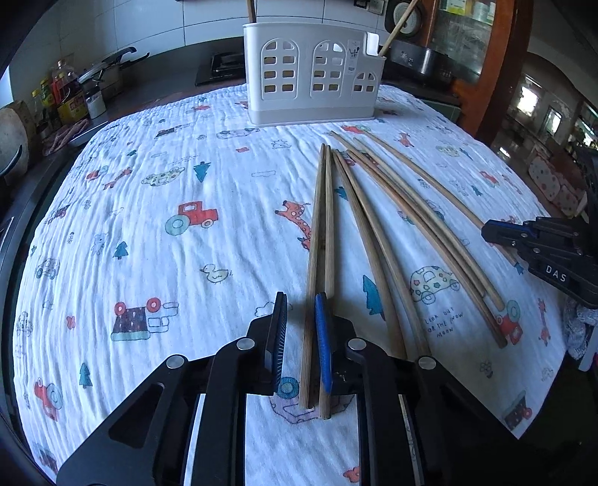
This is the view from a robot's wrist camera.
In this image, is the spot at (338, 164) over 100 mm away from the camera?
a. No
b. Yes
b
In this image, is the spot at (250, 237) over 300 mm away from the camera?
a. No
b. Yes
a
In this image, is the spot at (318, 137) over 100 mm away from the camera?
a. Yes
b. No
a
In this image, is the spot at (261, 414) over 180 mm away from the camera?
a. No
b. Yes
a
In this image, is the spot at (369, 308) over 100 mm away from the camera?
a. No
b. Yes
b
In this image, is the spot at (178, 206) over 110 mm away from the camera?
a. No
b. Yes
b
